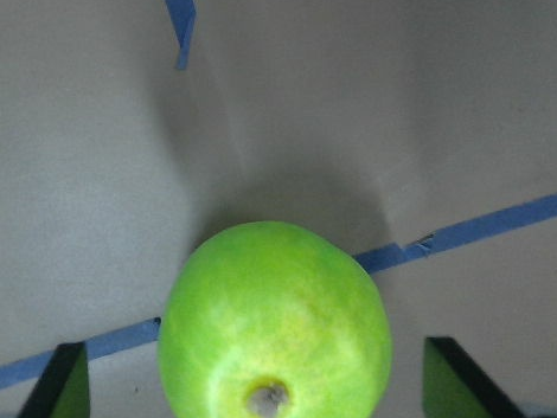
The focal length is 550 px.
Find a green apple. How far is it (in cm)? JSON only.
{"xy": [275, 348], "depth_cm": 16.0}
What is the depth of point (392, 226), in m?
0.222
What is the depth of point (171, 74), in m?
0.210
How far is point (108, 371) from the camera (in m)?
0.235
